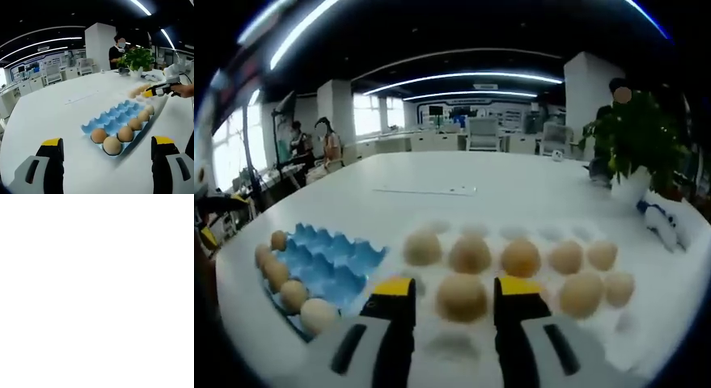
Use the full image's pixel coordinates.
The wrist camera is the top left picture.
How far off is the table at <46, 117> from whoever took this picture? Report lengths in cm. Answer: Around 36.0 centimetres
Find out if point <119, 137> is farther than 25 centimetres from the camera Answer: No
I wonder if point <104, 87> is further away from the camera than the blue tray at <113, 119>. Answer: Yes
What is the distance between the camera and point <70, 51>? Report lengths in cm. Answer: Around 561.8 centimetres
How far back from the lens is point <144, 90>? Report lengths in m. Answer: Around 0.437 metres
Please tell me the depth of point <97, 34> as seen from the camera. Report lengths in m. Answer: Around 2.704 metres
